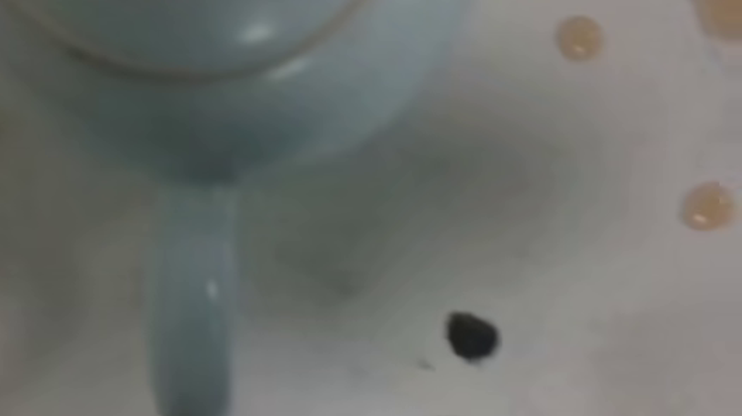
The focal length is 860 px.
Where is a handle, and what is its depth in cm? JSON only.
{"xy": [192, 277], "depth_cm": 16.6}
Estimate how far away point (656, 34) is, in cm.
16.3
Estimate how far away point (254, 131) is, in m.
0.164
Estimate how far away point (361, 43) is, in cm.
16.3
